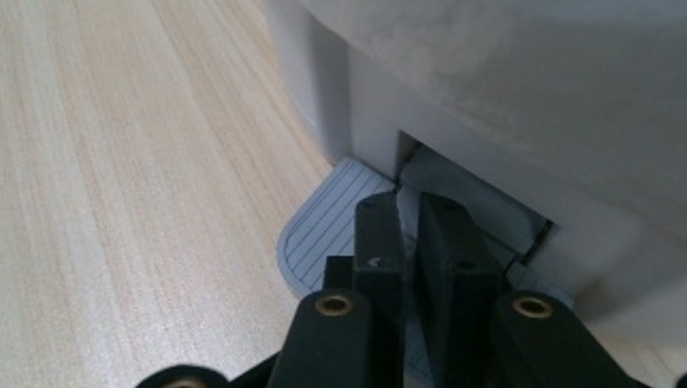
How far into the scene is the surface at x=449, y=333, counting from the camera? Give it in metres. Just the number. 0.072
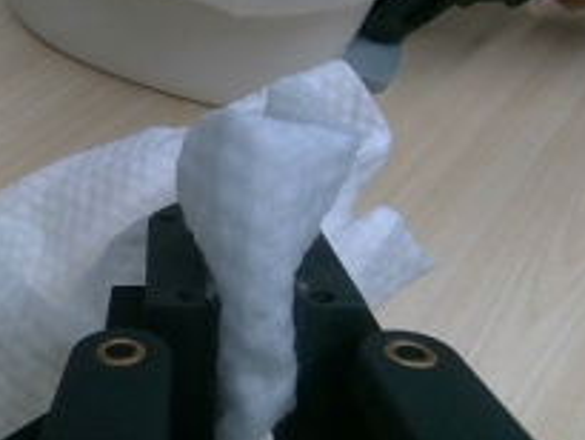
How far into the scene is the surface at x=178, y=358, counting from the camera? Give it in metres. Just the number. 0.078
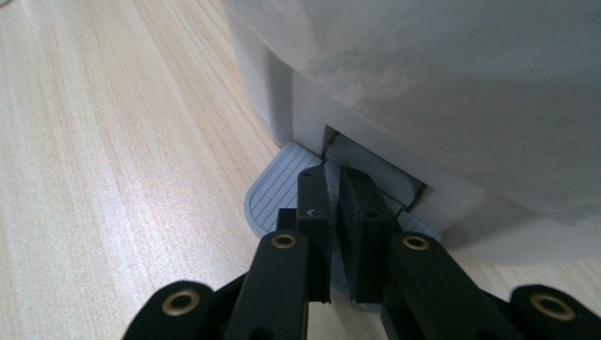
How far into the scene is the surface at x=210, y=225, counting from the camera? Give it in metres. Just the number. 0.120
